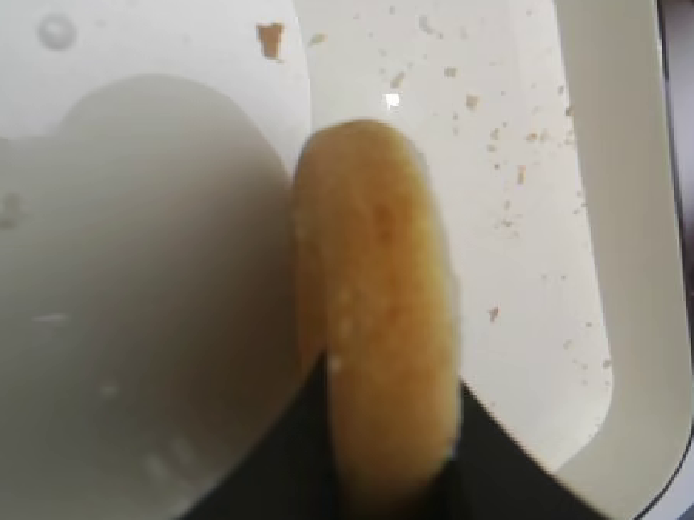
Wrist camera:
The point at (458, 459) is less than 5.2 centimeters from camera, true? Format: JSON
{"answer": false}
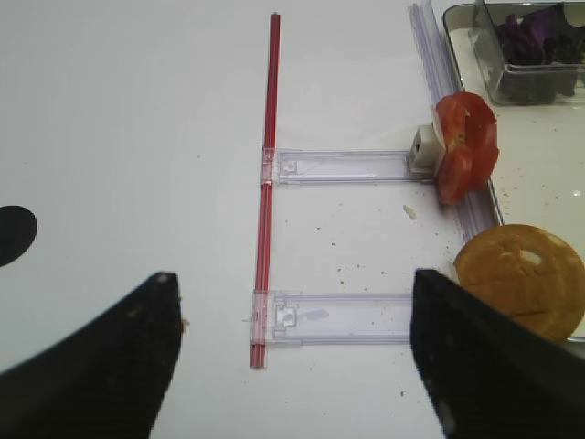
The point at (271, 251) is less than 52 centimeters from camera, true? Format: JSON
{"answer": true}
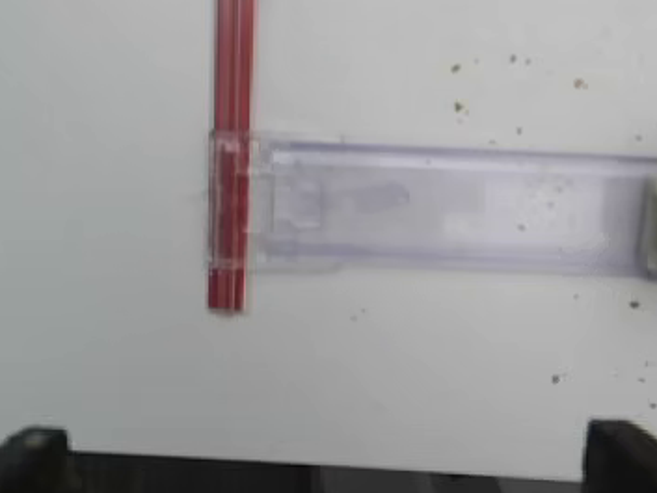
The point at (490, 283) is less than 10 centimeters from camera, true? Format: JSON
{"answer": false}
